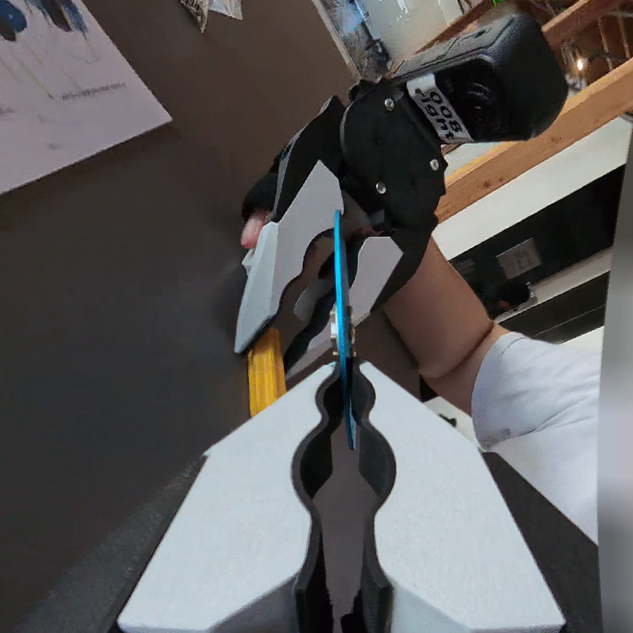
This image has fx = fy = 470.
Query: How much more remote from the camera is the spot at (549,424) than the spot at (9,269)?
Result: The spot at (549,424) is farther by 0.222 m.
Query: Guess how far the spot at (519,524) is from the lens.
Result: Looks like 0.071 m.
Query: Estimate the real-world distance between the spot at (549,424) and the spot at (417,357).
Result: About 0.144 m apart.
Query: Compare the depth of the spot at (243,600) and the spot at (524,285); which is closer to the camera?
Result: The spot at (243,600) is closer to the camera.
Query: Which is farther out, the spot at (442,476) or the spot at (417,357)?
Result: My answer is the spot at (417,357).
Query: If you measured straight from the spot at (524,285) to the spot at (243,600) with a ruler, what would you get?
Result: About 5.321 m, straight-line.
